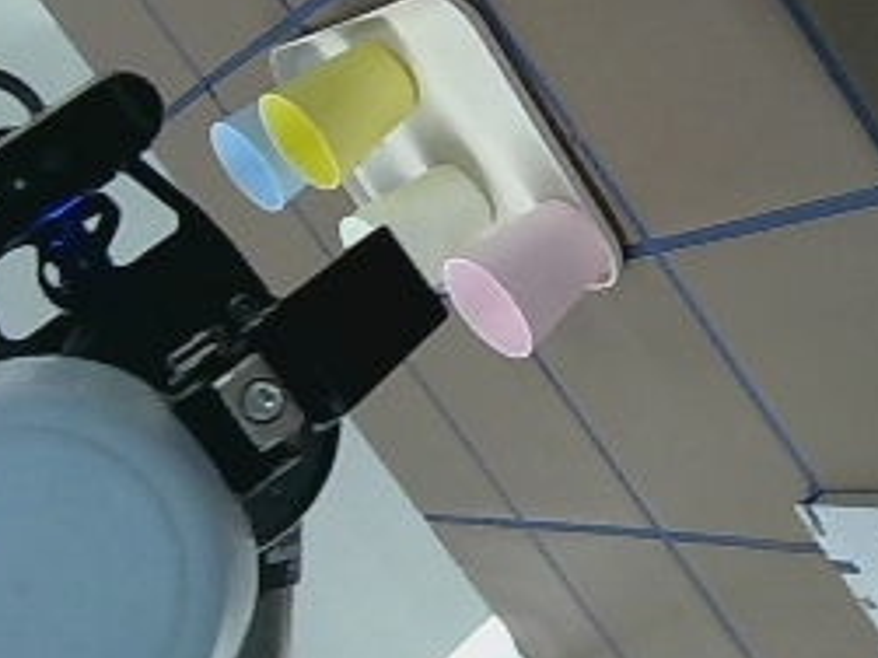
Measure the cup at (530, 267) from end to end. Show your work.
Physical size ≈ 10.1 cm
Opposite edges: (469, 326), (586, 215)
Apparent size = √((586 − 469)² + (326 − 215)²) = 161 px
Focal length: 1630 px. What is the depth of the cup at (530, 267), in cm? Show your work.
Depth = focal length × physical size / apparent size = 1630 × 10.1 / 161 = 102.3 cm
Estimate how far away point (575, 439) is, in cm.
124.7
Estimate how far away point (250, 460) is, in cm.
38.1
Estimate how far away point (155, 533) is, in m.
0.35
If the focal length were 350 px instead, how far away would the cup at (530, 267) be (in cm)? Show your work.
Depth = focal length × physical size / apparent size = 350 × 10.1 / 161 = 22.0 cm
